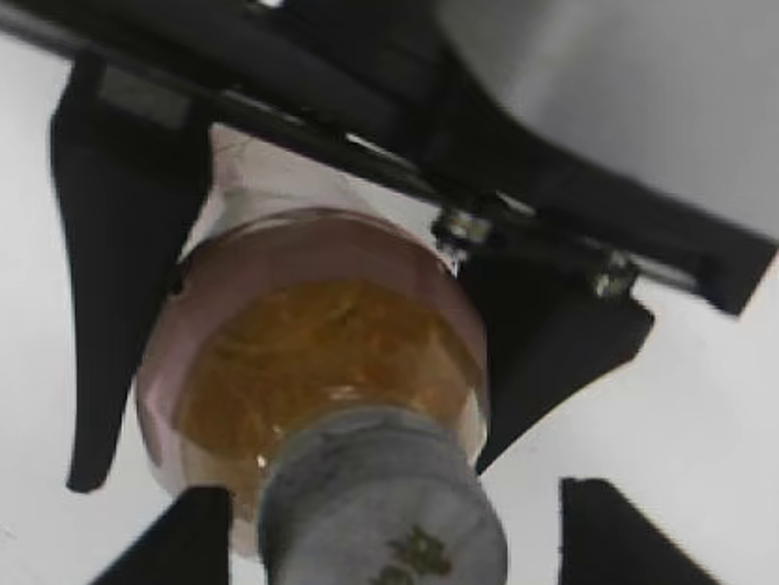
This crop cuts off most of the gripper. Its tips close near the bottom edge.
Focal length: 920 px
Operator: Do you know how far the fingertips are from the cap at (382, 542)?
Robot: 1.8 centimetres
